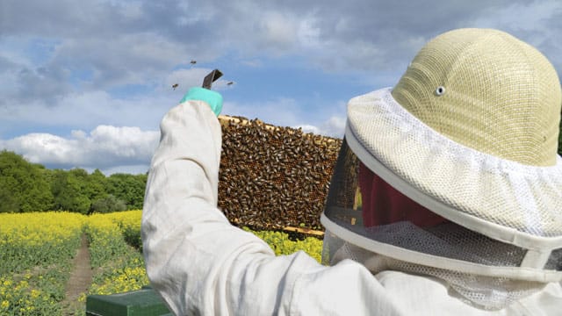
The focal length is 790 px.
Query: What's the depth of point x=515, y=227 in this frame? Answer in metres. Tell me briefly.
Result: About 1.63 m.
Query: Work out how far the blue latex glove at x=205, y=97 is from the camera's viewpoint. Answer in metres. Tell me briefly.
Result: Somewhere near 1.84 m.
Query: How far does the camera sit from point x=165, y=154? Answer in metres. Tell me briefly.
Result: I'd say 1.74 m.
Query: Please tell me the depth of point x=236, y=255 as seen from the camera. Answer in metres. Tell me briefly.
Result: Its depth is about 1.67 m.
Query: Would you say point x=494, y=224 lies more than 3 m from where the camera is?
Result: no
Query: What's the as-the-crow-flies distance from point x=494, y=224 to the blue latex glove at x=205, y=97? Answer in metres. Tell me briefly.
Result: My estimate is 0.71 m.
